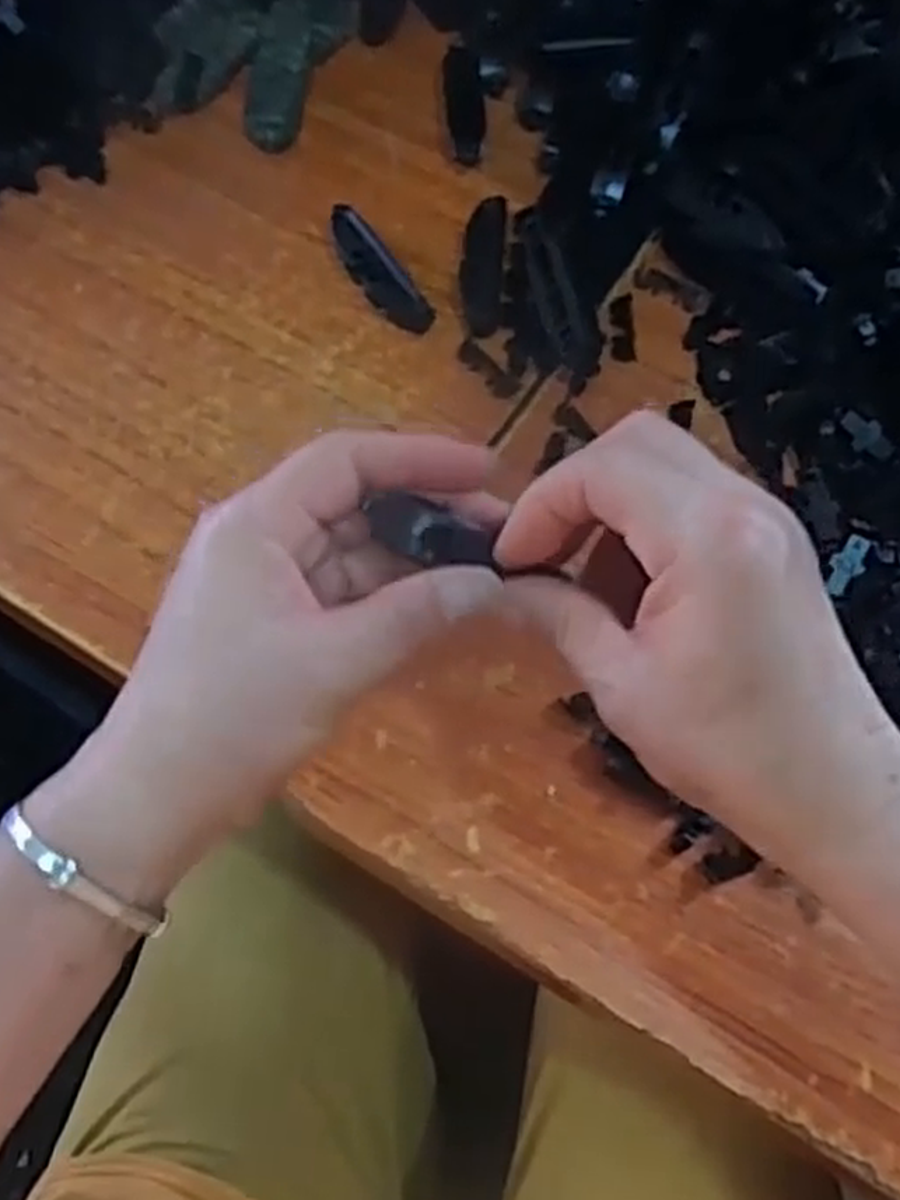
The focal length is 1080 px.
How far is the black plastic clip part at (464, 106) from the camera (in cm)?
56.2
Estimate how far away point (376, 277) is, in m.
0.51
